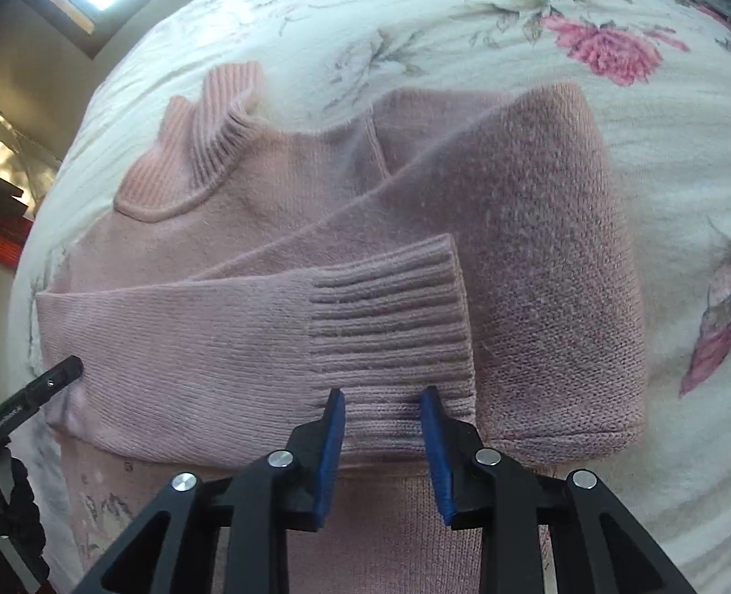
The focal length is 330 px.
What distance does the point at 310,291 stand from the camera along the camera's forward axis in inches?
6.24

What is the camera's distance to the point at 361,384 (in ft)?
0.44

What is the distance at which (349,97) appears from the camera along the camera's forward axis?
193 mm

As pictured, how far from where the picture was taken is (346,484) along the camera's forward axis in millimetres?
138

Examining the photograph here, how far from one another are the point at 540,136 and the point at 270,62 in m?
0.27

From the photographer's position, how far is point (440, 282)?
12.5 centimetres

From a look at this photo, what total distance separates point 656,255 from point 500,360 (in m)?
0.09

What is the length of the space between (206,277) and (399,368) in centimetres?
13.8

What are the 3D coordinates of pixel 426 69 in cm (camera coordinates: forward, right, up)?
(17.2, 3.7, 14.9)

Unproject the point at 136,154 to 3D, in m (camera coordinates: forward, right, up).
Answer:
(0.267, -0.251, 0.157)

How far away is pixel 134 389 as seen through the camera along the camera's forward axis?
0.19 metres

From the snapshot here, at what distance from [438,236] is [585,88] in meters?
0.13

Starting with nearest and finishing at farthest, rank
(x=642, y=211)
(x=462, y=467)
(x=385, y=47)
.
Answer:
1. (x=462, y=467)
2. (x=642, y=211)
3. (x=385, y=47)

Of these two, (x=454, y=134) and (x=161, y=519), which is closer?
(x=161, y=519)

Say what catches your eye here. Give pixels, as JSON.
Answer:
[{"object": "bedspread", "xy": [673, 111]}]

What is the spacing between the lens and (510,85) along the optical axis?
14.3 cm

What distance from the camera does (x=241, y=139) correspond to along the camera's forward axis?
0.19 meters

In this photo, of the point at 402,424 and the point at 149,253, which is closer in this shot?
the point at 402,424
